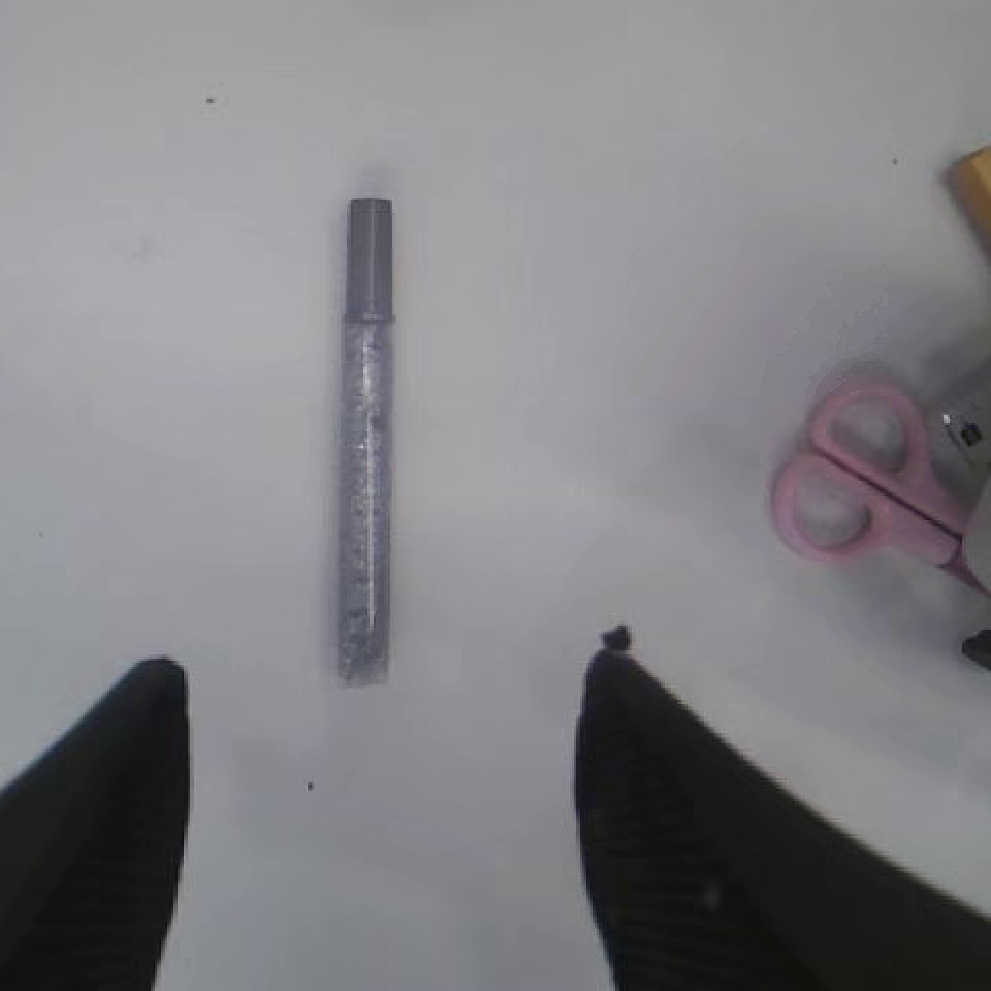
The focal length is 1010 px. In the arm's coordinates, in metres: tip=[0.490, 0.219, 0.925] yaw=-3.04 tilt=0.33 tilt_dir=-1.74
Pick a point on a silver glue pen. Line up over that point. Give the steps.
Silver glue pen: at (364, 442)
Going straight down, the gripper lands at: (323, 564)
Error right in the image ≈ 0.011 m
Error up in the image ≈ 0.034 m
Image right, in the arm's axes = (cos(yaw), sin(yaw)) = (cos(-3.04), sin(-3.04)) = (-0.995, -0.101)
Image up, in the arm's axes = (-sin(yaw), cos(yaw)) = (0.101, -0.995)
Move = error right × image right + error up × image up = 0.011 × (-0.995, -0.101) + 0.034 × (0.101, -0.995) = (-0.008, -0.035) m
Goal = tip + move = (0.490, 0.219) + (-0.008, -0.035) = (0.482, 0.184) m
Distance to move = √((-0.008)² + (-0.035)²) = 0.036 m
Lined up to begin with (within 0.02 m)? 0.036 ≥ 0.02, so no
